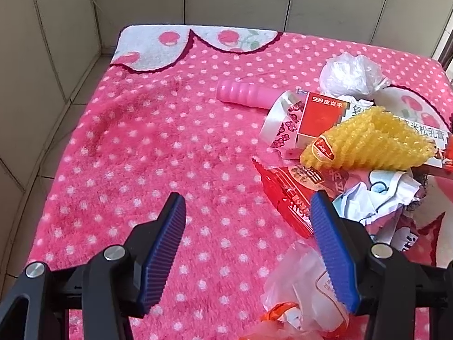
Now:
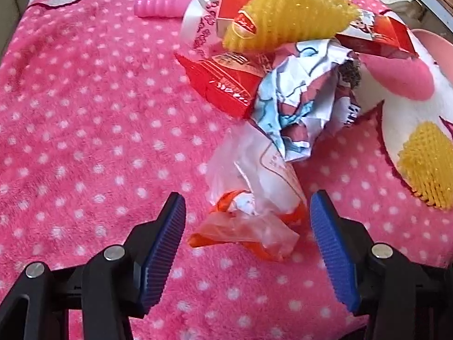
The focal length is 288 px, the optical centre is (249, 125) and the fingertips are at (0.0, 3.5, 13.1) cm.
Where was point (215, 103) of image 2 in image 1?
[284, 217]
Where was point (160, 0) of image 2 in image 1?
[244, 88]
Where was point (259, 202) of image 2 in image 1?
[306, 321]
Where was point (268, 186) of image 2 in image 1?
[317, 309]
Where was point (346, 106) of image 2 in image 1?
[404, 236]
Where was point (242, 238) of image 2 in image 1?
out of view
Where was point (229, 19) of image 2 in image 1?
[309, 137]
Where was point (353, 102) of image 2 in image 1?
[413, 230]
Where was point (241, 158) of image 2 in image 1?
[298, 281]
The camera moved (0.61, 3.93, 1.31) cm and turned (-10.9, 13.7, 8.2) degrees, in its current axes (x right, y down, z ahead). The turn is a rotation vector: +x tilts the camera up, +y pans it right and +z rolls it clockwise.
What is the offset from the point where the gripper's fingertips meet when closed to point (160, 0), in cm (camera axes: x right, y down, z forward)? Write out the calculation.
In image 1: (244, 88)
Lens distortion: too large to triangulate
Depth ≈ 25.2 cm
Right of the camera ≈ -8.7 cm
Down from the camera ≈ -12.3 cm
Offset = (right, down, depth) − fingertips = (-8.7, -12.3, 25.2) − (0.0, 3.5, 13.1) = (-8.7, -15.8, 12.1) cm
Between the fingers? no
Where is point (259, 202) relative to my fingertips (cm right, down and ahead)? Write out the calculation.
In image 1: (306, 321)
Lens distortion: too large to triangulate
Depth ≈ 13.6 cm
Right of the camera = (x − centre x) × depth / focal length = (259 − 249) × 13.6 / 288 = 0.5 cm
Down from the camera = (y − centre y) × depth / focal length = (202 − 125) × 13.6 / 288 = 3.6 cm
Offset = (right, down, depth) − fingertips = (0.5, 3.6, 13.6) − (0.0, 3.5, 13.1) = (0.5, 0.1, 0.5) cm
Between the fingers? yes
